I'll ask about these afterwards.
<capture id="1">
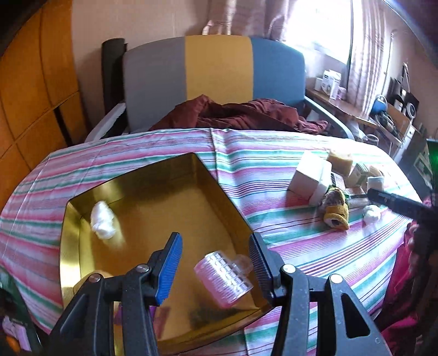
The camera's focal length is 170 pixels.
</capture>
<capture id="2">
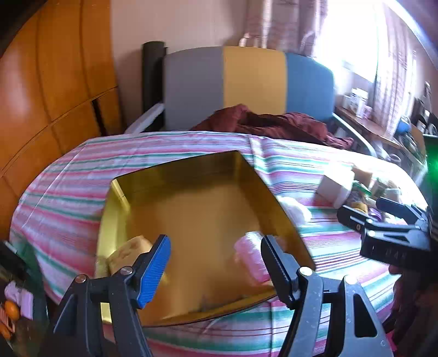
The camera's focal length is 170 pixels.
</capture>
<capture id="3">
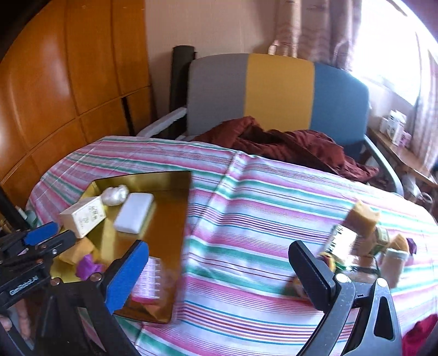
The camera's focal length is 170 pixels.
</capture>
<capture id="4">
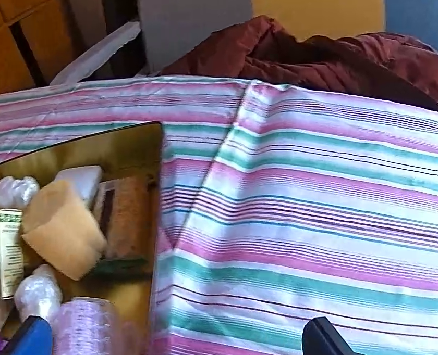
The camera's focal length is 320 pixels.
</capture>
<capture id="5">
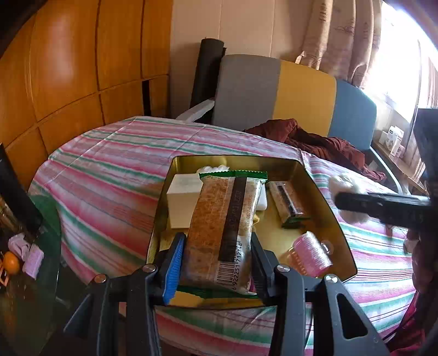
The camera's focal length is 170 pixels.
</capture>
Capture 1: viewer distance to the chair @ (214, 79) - 78.0 centimeters
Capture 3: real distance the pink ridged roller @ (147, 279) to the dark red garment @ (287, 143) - 54.7 centimeters
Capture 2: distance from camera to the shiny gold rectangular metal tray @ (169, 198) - 32.6 centimeters
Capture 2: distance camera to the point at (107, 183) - 37.3 centimeters
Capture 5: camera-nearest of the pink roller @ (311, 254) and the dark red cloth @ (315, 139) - the pink roller
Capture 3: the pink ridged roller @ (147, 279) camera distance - 18.7 centimeters
